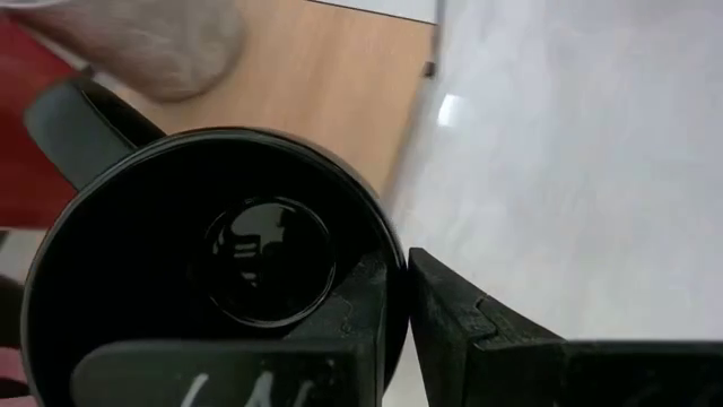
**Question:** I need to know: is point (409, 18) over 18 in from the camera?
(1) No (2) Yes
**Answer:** (1)

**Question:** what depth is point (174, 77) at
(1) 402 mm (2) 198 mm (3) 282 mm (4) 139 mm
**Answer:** (2)

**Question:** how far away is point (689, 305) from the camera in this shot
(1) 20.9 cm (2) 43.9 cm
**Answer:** (1)

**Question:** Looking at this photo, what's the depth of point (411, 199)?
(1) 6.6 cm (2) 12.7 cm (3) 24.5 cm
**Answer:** (3)

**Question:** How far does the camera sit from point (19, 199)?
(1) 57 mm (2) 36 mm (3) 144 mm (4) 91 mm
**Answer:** (3)

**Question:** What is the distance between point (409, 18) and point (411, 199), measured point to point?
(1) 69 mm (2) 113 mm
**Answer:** (2)

